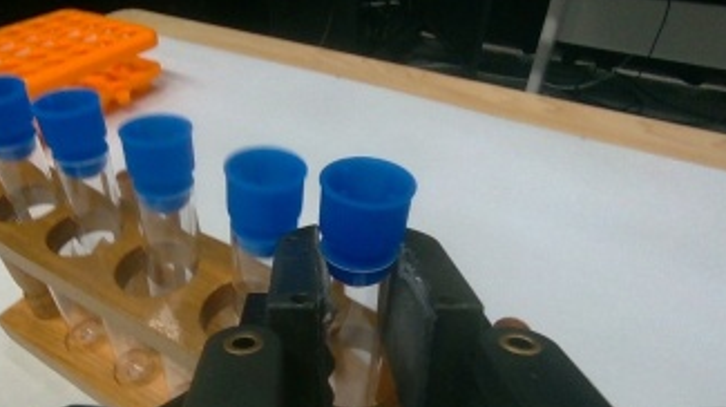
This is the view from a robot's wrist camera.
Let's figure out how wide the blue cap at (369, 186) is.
1.2 cm
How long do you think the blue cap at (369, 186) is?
1.9 cm
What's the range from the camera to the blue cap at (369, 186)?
7.5 cm
